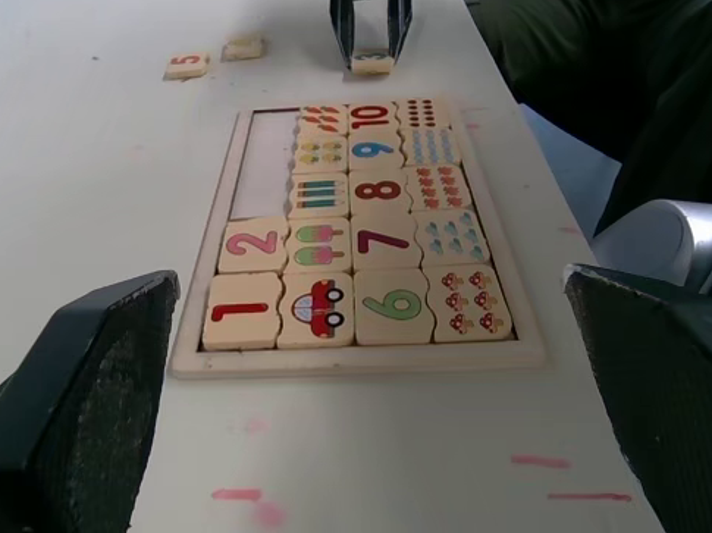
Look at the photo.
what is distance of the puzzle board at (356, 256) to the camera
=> 23.8 cm.
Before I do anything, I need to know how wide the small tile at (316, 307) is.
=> I'd estimate 2.7 cm.
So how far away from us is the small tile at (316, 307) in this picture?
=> About 21.8 cm.
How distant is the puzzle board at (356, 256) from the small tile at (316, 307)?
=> approx 3.2 cm
